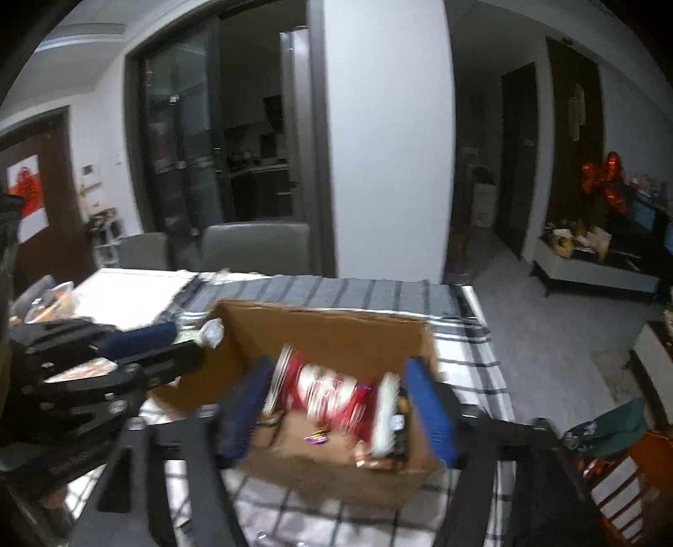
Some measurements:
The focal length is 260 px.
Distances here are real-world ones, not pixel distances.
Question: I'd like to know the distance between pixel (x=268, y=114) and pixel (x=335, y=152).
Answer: ~2.61 m

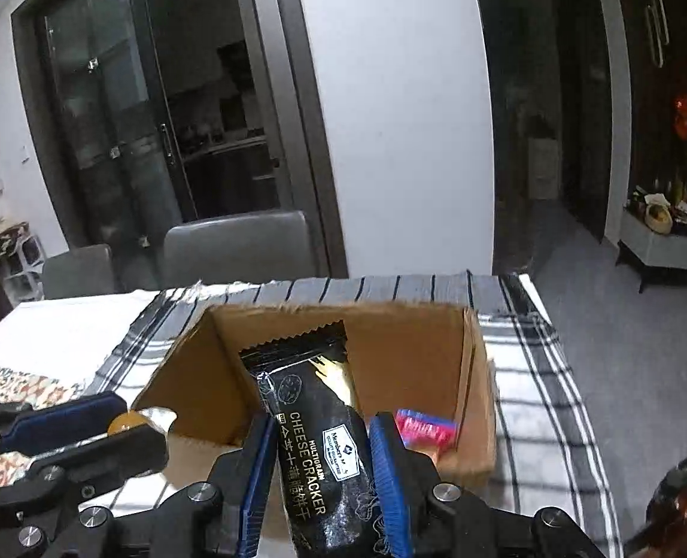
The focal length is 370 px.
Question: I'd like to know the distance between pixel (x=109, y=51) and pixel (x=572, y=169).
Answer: ~3.34 m

